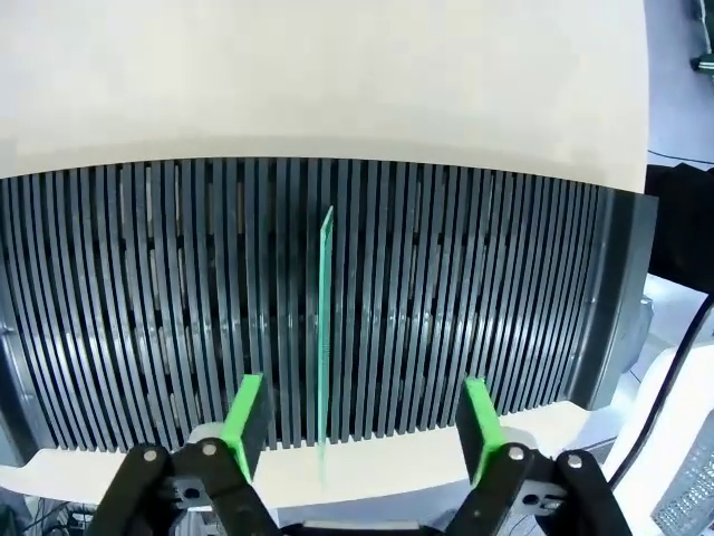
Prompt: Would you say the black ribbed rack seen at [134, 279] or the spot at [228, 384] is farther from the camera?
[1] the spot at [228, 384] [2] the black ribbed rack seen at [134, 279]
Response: [1] the spot at [228, 384]

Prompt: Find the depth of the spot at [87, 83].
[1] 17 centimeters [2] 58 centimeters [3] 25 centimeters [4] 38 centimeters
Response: [1] 17 centimeters

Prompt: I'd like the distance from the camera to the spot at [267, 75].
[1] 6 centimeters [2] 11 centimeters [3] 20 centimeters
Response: [3] 20 centimeters

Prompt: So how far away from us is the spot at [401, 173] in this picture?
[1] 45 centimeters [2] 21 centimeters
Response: [2] 21 centimeters

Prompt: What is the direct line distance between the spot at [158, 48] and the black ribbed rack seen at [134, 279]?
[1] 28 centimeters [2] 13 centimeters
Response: [2] 13 centimeters

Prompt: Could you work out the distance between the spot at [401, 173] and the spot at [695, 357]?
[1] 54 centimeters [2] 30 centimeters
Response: [1] 54 centimeters

